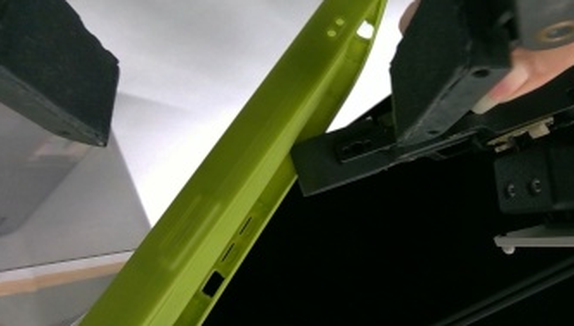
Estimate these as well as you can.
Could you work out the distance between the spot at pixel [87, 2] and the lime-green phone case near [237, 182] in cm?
12.6
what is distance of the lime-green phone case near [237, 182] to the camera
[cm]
12.4
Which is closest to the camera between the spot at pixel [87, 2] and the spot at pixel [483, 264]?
spot at pixel [87, 2]
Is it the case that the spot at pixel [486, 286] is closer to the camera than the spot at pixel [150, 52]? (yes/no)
no
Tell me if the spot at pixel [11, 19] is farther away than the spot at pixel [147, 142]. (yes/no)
no
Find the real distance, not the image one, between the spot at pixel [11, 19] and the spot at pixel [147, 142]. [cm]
24.0
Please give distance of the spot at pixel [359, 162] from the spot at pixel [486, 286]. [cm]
108.2
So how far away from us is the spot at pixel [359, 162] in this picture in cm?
17.1
